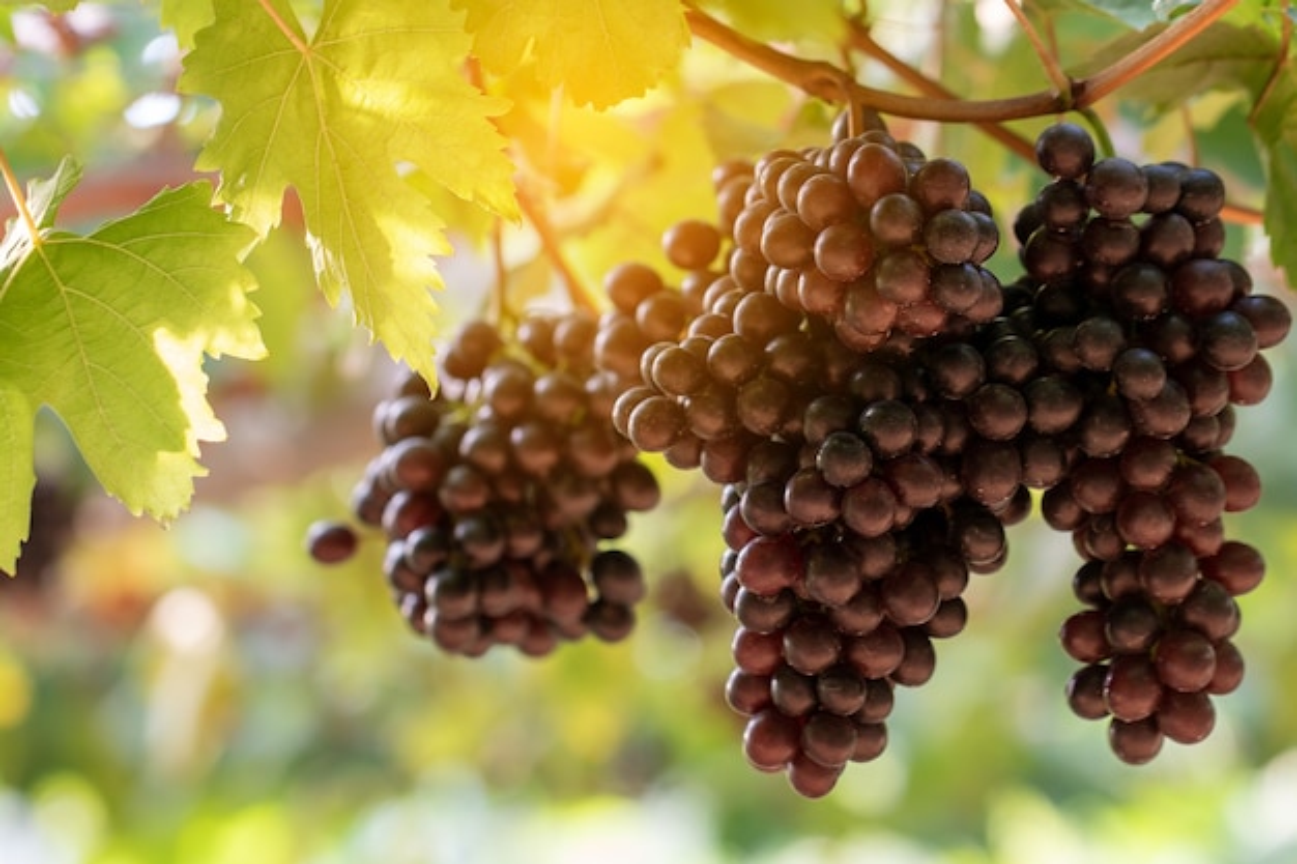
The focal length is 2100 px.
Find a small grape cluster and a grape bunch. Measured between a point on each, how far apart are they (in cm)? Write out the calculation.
Small grape cluster: pixel (1144, 429), depth ~ 64.7 cm
Grape bunch: pixel (829, 429), depth ~ 63.4 cm
Difference in the image plane ~ 9.8 cm
Depth difference = 64.7 - 63.4 = 1.3 cm
Straight-line distance = sqrt(difference in the image plane**2 + depth difference**2) = sqrt(9.8**2 + 1.3**2) = 9.9 cm
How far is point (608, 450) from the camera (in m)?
0.770
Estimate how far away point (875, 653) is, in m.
0.649
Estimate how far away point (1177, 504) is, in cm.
66.0
